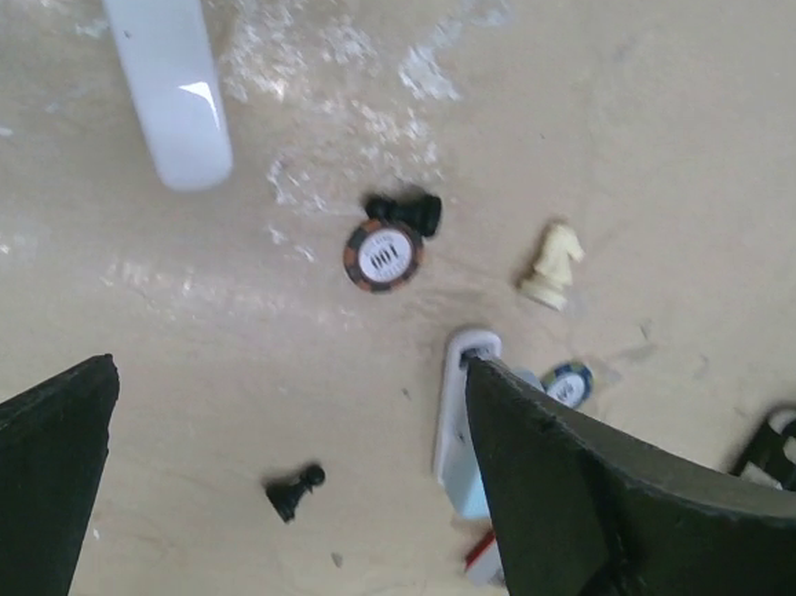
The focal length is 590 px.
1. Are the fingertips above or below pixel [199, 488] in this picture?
The fingertips appear above pixel [199, 488] in the picture.
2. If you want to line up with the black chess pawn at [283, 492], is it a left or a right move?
Confirmed: left.
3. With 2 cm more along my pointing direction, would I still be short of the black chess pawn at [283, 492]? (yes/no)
Yes
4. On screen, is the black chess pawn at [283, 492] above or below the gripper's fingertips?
In the photo, the black chess pawn at [283, 492] is below the gripper's fingertips.
